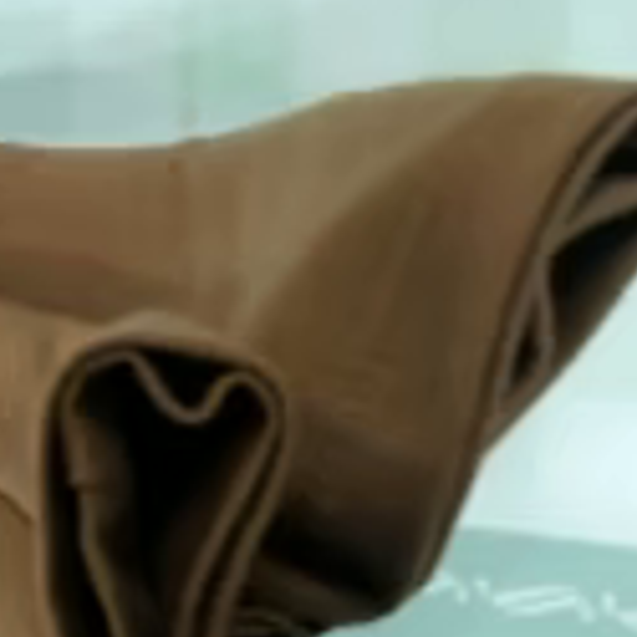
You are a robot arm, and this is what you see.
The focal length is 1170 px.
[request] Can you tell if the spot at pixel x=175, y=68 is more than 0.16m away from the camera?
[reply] yes
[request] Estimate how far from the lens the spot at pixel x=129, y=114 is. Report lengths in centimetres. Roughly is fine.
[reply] 38cm
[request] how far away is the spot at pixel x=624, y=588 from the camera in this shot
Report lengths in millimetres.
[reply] 334mm
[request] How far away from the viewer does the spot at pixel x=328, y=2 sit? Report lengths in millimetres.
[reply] 358mm
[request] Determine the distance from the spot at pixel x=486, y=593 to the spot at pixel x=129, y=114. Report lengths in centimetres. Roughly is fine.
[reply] 19cm
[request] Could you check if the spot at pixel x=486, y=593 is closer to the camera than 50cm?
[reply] yes
